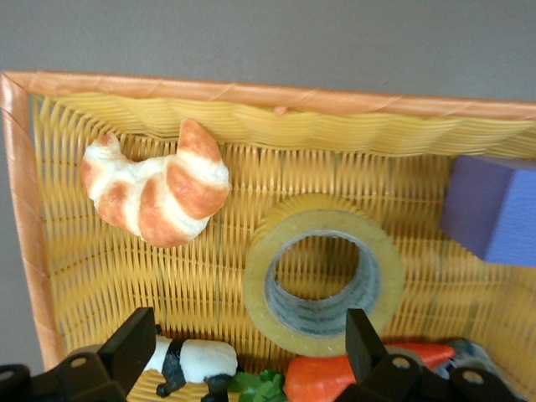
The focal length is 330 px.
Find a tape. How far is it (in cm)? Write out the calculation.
Position in the image: (304, 327)
Edge pixels: (269, 338), (368, 219)
Apparent size = sqrt((368 - 269)^2 + (338 - 219)^2) = 155 px
Real size ≈ 11.1 cm
Depth = focal length * real size / apparent size = 330 * 11.1 / 155 = 23.6 cm
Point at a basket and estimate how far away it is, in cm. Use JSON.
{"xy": [382, 152], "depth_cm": 24.2}
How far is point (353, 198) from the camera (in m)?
0.257
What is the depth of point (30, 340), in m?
0.297
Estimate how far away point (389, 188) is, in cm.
25.5
